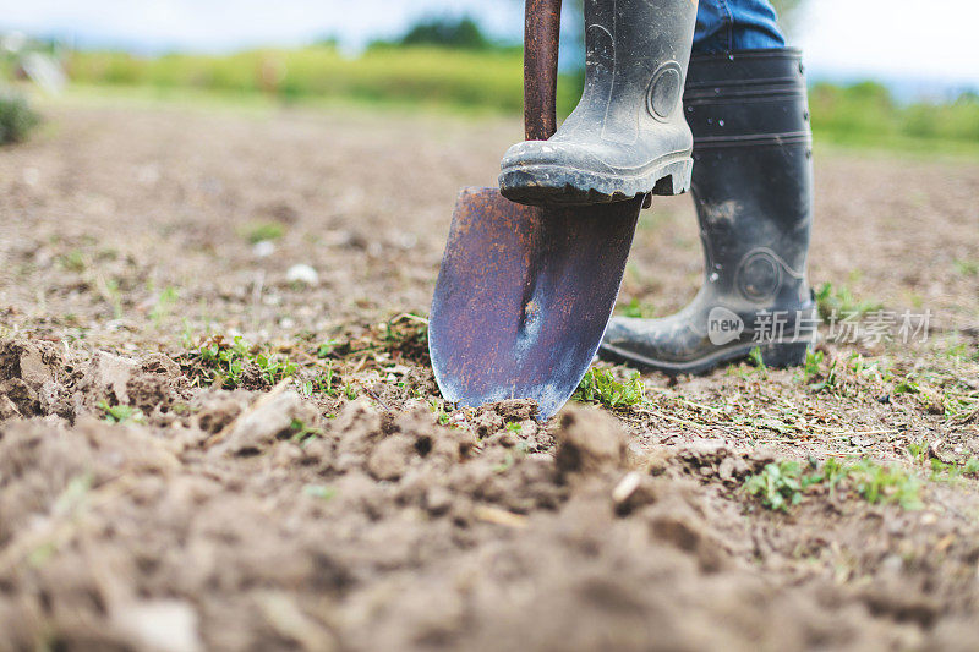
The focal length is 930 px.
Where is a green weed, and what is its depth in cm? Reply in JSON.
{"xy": [833, 478], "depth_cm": 80.0}
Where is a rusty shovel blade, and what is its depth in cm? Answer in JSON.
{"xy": [524, 296], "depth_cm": 104.1}
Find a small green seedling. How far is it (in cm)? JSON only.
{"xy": [610, 389], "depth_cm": 100.2}
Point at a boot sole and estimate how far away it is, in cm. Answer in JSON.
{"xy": [714, 361], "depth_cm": 116.6}
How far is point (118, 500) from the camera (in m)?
0.671
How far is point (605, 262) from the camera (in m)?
1.017
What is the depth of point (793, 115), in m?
1.102
